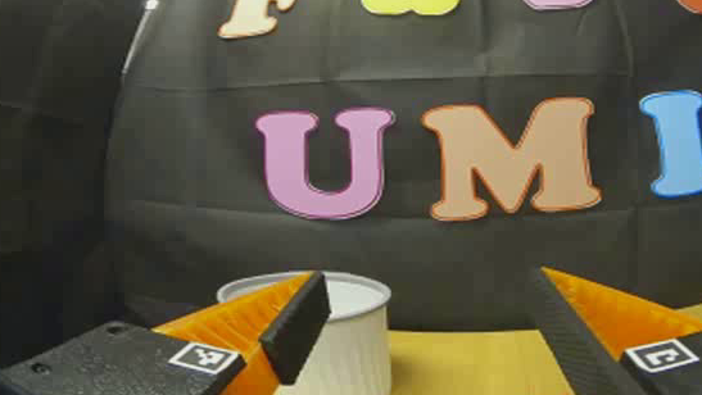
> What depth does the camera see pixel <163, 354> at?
8.9 centimeters
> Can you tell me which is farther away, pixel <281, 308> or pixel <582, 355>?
pixel <281, 308>
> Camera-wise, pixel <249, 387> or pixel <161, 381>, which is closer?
pixel <161, 381>
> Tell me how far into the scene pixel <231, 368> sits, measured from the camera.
8.9 centimeters
